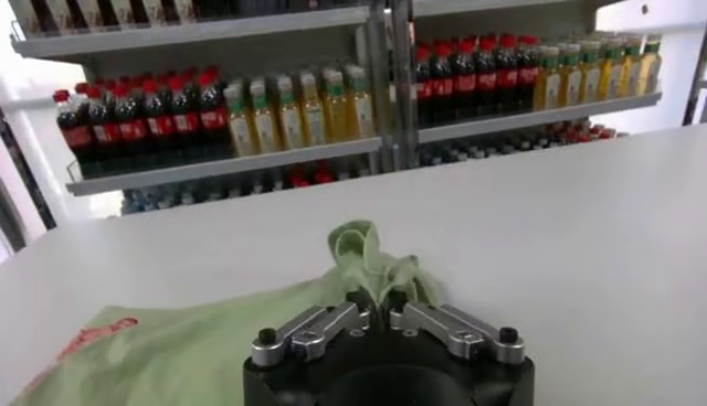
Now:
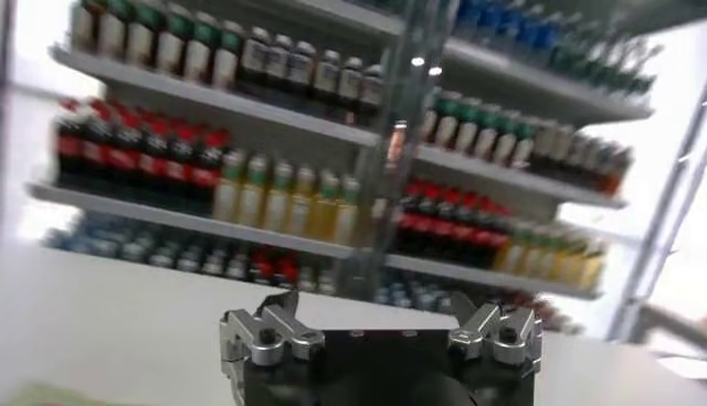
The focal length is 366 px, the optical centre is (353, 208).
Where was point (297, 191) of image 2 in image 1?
[306, 99]
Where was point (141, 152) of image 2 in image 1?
[146, 117]
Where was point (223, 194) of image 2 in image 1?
[237, 129]
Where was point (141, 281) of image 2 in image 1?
[186, 222]
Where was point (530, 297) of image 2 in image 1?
[580, 126]
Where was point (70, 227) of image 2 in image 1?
[121, 212]
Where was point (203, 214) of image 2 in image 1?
[228, 156]
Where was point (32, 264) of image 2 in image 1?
[87, 238]
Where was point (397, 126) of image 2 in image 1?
out of view
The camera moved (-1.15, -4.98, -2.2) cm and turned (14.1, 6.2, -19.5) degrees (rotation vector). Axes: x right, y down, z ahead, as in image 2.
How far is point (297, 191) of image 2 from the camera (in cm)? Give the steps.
Same point in image 1: (306, 99)
Lens distortion: small
Corrected for the turn = (306, 99) rotated by (-14.1, -6.2, 19.5) degrees = (292, 174)
Parallax in y = 174 − 191 = -17 px
Pixels from centre = 174 − 208 = -34 px
Depth = (focal length × move down − pixels from centre × move ahead) / parallax = (366 × (-4.98) − (-34) × (-2.2)) / (-17) = (-1822.68 − 74.8) / (-17) = -1897.48 / (-17) = 111.6 cm
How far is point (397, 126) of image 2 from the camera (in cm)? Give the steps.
Same point in image 1: out of view, so can't triangulate
Depth ≈ 101.6 cm
